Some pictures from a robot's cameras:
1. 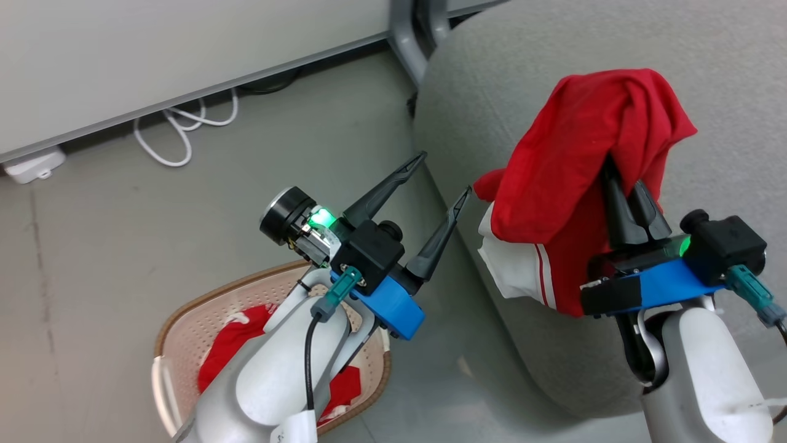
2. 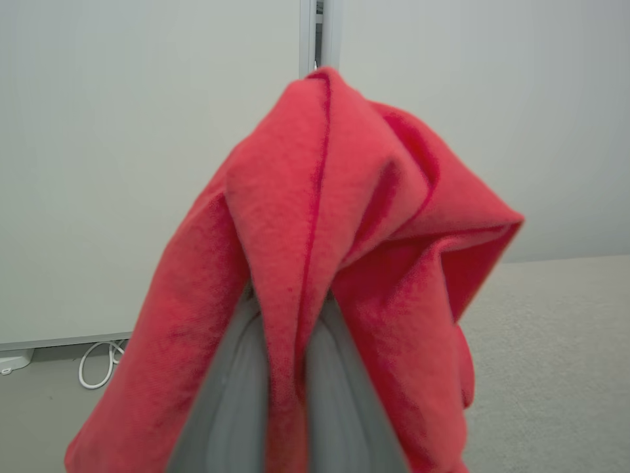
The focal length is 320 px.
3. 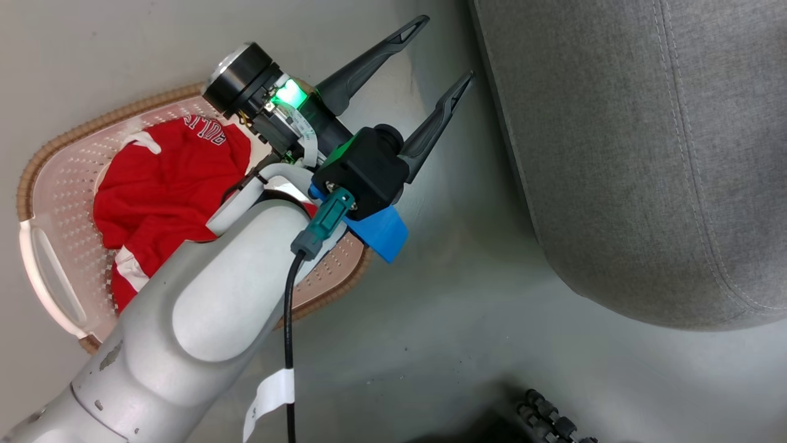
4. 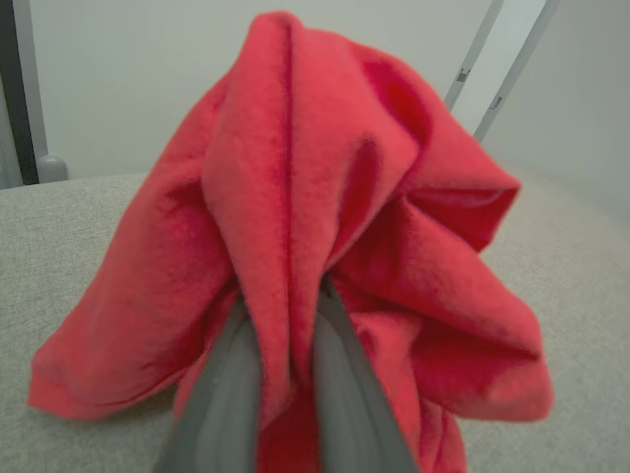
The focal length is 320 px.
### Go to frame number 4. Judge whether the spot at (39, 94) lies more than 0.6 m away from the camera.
Nope.

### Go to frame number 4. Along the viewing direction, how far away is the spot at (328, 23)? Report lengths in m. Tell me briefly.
It's roughly 0.592 m from the lens.

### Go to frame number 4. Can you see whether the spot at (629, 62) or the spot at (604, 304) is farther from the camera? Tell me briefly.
That's the spot at (629, 62).

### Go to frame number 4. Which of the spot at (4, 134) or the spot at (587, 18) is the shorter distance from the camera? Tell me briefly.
That's the spot at (4, 134).

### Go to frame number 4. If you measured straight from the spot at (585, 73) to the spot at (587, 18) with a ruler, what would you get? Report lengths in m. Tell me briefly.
I get 0.120 m.

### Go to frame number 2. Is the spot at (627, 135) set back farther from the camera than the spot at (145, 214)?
Yep.

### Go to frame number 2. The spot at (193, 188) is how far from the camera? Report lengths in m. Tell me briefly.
0.650 m from the camera.

